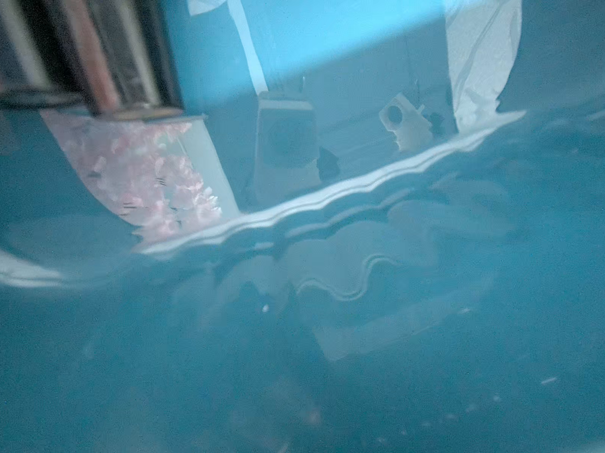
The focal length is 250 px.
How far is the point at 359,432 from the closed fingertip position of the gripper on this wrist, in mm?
54

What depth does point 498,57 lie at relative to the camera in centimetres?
6.8

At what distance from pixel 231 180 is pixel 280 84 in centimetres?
2.7

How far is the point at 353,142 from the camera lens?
0.07 meters

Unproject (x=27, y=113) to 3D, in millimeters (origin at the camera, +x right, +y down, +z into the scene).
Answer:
(-68, -26, 65)

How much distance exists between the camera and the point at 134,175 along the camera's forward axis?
71mm

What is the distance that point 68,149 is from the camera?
68 millimetres

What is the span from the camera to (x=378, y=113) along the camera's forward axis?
0.07m

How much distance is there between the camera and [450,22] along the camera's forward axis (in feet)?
0.21

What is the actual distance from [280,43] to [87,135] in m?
0.05

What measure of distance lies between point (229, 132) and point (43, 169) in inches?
1.94

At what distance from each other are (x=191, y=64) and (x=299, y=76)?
0.03 meters

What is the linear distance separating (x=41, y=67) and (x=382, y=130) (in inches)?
3.00

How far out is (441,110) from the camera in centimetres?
7.0

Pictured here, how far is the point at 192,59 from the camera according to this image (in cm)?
6.4

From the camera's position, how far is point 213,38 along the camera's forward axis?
0.208 feet

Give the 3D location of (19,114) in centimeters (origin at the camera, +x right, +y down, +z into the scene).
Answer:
(-7.0, -2.6, 6.5)

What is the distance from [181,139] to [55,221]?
42mm

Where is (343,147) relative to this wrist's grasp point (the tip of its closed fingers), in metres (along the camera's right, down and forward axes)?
(0.008, -0.071, -0.023)

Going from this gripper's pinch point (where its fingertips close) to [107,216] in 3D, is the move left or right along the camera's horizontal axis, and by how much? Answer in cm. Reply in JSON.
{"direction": "left", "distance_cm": 5.8}

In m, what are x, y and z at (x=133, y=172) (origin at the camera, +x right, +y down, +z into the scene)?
(-0.046, -0.014, 0.070)
